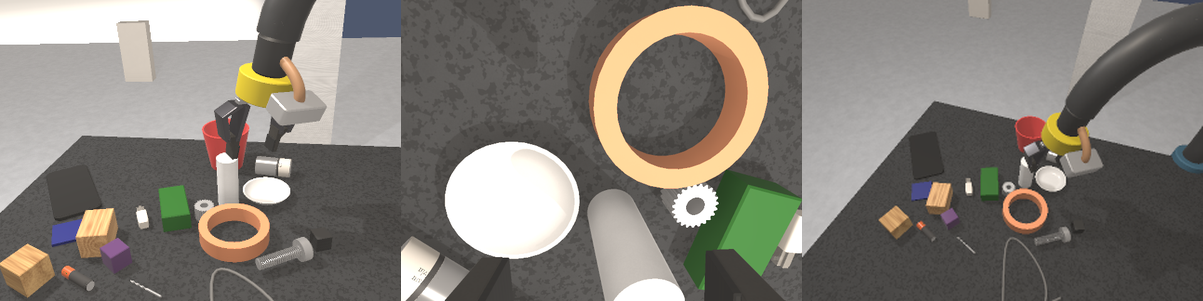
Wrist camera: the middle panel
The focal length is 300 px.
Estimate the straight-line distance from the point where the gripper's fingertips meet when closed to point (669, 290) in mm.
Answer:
45

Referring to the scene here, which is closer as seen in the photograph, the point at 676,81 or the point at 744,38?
the point at 744,38

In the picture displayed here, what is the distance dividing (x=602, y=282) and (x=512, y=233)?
0.081 metres

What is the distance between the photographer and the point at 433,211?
0.630ft

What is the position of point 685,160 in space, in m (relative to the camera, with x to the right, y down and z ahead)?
(0.053, 0.007, 0.192)

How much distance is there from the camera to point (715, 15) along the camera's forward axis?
0.514ft

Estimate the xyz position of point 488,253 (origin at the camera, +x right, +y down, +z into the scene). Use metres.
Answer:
(-0.071, 0.064, 0.190)

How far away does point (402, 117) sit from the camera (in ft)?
0.564

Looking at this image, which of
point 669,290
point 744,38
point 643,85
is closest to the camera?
point 669,290

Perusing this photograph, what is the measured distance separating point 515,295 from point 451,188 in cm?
9.9

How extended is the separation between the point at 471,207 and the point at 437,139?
45 mm

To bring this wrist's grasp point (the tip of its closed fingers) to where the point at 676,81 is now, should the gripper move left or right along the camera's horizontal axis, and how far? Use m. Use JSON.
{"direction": "right", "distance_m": 0.044}

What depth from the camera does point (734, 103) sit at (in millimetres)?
187

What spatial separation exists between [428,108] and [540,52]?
0.071 metres

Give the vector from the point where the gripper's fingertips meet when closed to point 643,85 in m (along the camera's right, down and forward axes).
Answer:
(0.024, -0.081, 0.090)

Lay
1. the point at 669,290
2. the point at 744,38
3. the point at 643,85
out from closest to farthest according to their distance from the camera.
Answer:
the point at 669,290
the point at 744,38
the point at 643,85

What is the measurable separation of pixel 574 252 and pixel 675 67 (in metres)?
0.142

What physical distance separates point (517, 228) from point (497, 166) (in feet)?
0.147

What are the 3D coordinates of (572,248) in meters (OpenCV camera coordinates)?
(-0.021, 0.069, 0.216)

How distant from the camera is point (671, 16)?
15.4 centimetres

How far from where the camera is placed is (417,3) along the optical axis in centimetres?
15.6

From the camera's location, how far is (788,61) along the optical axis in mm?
196

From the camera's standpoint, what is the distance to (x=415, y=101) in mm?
170

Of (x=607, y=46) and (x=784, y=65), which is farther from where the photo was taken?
(x=784, y=65)

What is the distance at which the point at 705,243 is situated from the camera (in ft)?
0.703
